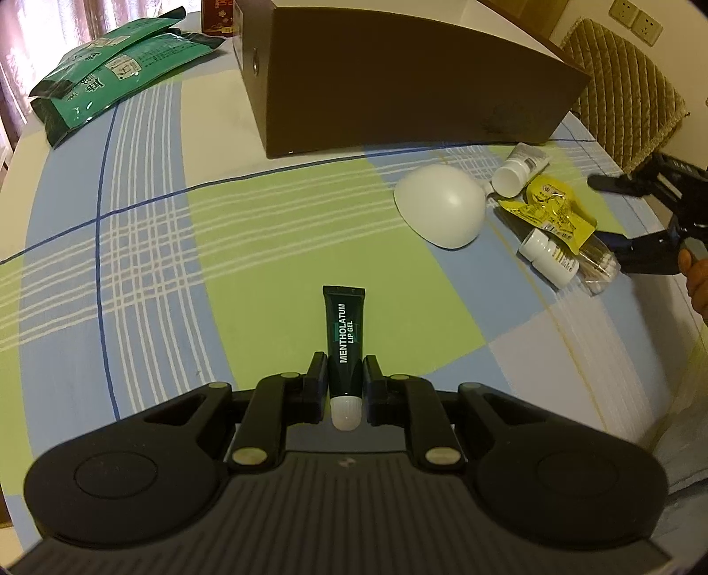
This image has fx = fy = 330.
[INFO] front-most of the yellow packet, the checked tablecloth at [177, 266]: The checked tablecloth.
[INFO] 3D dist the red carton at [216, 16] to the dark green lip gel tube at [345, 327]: 17 in.
